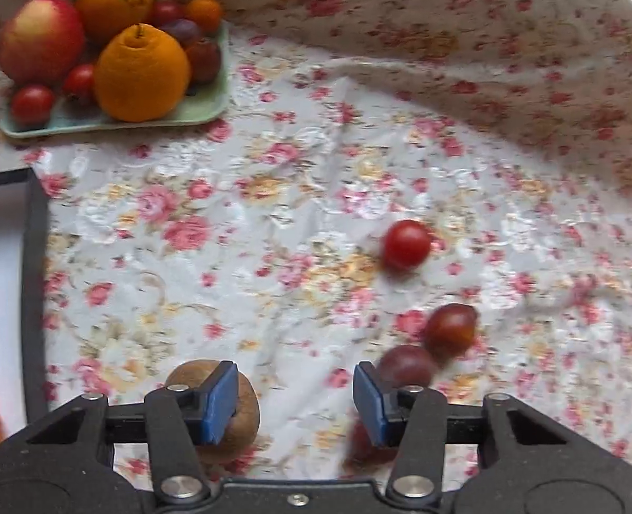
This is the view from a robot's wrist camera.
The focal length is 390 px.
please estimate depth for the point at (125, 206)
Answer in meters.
0.227
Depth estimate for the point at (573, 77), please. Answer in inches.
12.2
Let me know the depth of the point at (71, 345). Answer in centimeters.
18.7
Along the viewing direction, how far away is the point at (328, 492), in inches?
2.3
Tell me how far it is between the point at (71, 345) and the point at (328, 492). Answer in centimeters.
19.0
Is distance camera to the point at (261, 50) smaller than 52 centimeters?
Yep.
